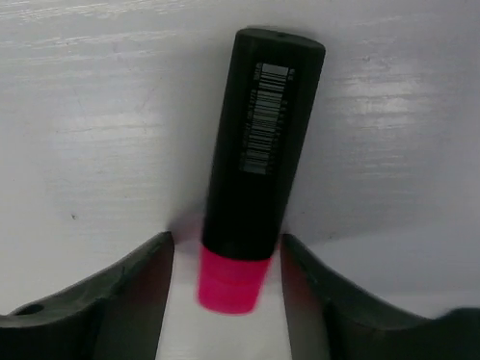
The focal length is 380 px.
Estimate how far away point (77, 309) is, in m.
0.073
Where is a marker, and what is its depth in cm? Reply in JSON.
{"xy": [275, 68], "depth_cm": 9.5}
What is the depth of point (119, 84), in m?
0.111
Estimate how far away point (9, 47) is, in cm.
10.6
